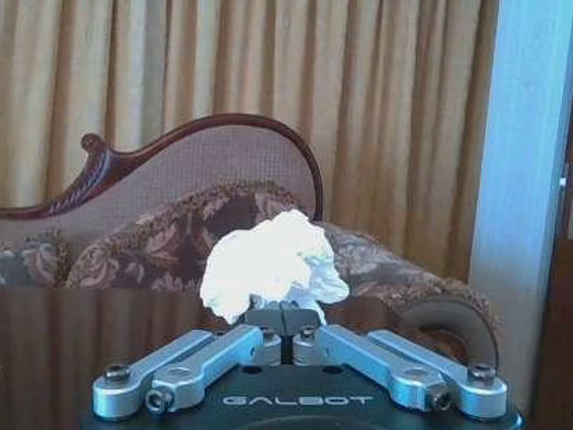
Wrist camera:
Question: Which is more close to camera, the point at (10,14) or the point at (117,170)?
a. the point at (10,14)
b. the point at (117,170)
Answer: b. the point at (117,170)

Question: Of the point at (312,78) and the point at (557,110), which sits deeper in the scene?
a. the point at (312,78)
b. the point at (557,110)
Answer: a. the point at (312,78)

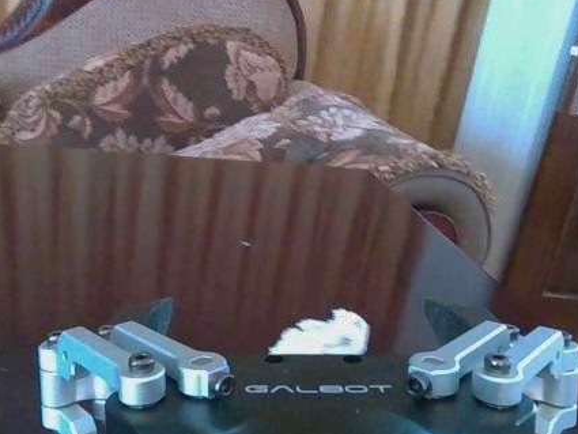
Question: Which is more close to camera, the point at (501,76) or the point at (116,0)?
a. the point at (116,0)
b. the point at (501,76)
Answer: a. the point at (116,0)

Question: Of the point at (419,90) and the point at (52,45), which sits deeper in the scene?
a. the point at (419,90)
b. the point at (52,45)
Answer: a. the point at (419,90)

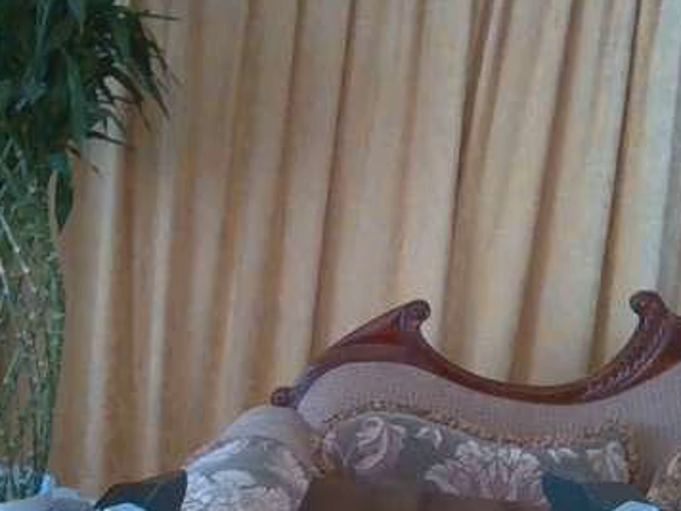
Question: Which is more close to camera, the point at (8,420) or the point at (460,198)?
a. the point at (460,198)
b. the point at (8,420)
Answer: b. the point at (8,420)

